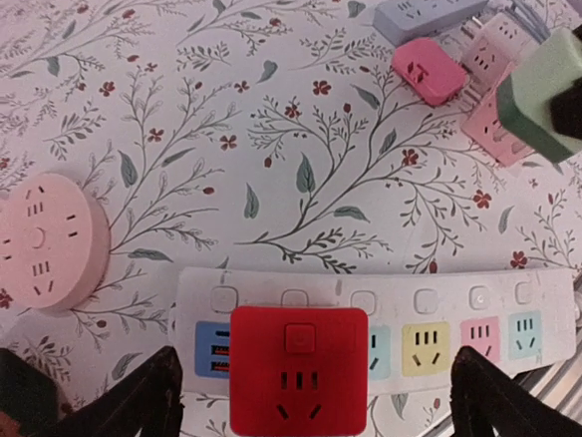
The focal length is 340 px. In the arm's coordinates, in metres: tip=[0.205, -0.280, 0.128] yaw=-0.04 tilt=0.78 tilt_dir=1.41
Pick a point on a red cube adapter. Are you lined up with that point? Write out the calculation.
Red cube adapter: at (297, 359)
Going straight down, the gripper lands at: (305, 355)
Offset right in the picture ≈ -0.004 m
Offset up in the picture ≈ -0.002 m
Picture right, in the arm's axes = (cos(yaw), sin(yaw)) = (cos(-0.04), sin(-0.04)) = (0.999, -0.040)
Picture up, in the arm's axes = (-sin(yaw), cos(yaw)) = (0.040, 0.999)
Move = offset right × picture right + offset up × picture up = -0.004 × (0.999, -0.040) + (-0.002) × (0.040, 0.999) = (-0.004, -0.002) m
Target = tip + move = (0.205, -0.280) + (-0.004, -0.002) = (0.201, -0.282) m
Distance to move = √((-0.004)² + (-0.002)²) = 0.004 m
Lined up (within 0.02 m)? 0.004 < 0.02, so yes
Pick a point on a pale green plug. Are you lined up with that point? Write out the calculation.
Pale green plug: at (563, 60)
Going straight down, the gripper lands at: (305, 355)
Offset right in the picture ≈ 0.080 m
Offset up in the picture ≈ 0.094 m
Picture right, in the arm's axes = (cos(yaw), sin(yaw)) = (cos(-0.04), sin(-0.04)) = (0.999, -0.040)
Picture up, in the arm's axes = (-sin(yaw), cos(yaw)) = (0.040, 0.999)
Move = offset right × picture right + offset up × picture up = 0.080 × (0.999, -0.040) + 0.094 × (0.040, 0.999) = (0.084, 0.091) m
Target = tip + move = (0.205, -0.280) + (0.084, 0.091) = (0.289, -0.189) m
Distance to move = √(0.084² + 0.091²) = 0.124 m
Lined up (within 0.02 m)? 0.124 ≥ 0.02, so no
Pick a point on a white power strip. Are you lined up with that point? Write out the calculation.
White power strip: at (514, 315)
Going straight down, the gripper lands at: (305, 355)
Offset right in the picture ≈ 0.156 m
Offset up in the picture ≈ 0.007 m
Picture right, in the arm's axes = (cos(yaw), sin(yaw)) = (cos(-0.04), sin(-0.04)) = (0.999, -0.040)
Picture up, in the arm's axes = (-sin(yaw), cos(yaw)) = (0.040, 0.999)
Move = offset right × picture right + offset up × picture up = 0.156 × (0.999, -0.040) + 0.007 × (0.040, 0.999) = (0.156, 0.001) m
Target = tip + move = (0.205, -0.280) + (0.156, 0.001) = (0.361, -0.279) m
Distance to move = √(0.156² + 0.001²) = 0.156 m
Lined up (within 0.02 m)? 0.156 ≥ 0.02, so no
